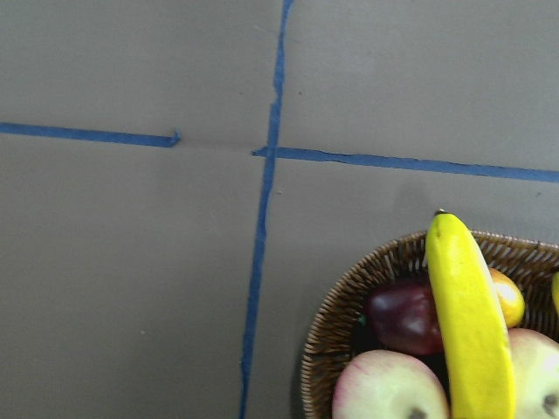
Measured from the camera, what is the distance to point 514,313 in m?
0.302

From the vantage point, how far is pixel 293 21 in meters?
0.381

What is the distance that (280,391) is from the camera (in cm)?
35.3

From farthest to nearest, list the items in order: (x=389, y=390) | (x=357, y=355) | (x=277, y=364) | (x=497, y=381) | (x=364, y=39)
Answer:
(x=364, y=39) → (x=277, y=364) → (x=357, y=355) → (x=389, y=390) → (x=497, y=381)

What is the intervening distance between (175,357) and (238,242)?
0.382ft

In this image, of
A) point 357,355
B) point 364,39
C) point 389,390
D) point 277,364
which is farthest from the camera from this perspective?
point 364,39

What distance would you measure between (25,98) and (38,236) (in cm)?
13.2

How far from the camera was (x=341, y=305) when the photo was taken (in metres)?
0.328

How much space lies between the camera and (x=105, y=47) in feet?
1.257

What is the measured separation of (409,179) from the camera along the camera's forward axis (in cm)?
36.6

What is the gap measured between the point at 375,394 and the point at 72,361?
0.868 ft

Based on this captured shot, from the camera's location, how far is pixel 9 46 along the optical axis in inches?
15.17

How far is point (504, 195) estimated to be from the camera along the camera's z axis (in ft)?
1.193

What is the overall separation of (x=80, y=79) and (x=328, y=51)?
0.235m

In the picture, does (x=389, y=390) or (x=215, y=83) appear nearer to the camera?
(x=389, y=390)

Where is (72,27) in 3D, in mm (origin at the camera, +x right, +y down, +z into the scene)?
(-200, -173, 385)

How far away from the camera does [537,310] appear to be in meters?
0.341

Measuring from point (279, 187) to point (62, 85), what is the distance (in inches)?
8.95

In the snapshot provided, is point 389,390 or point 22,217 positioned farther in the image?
point 22,217

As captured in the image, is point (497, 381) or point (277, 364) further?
point (277, 364)

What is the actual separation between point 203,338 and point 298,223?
0.133m

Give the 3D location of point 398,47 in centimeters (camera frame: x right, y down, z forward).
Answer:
(11.0, -15.0, 37.7)

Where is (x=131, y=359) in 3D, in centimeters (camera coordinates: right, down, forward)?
(-13.3, 13.5, 35.9)
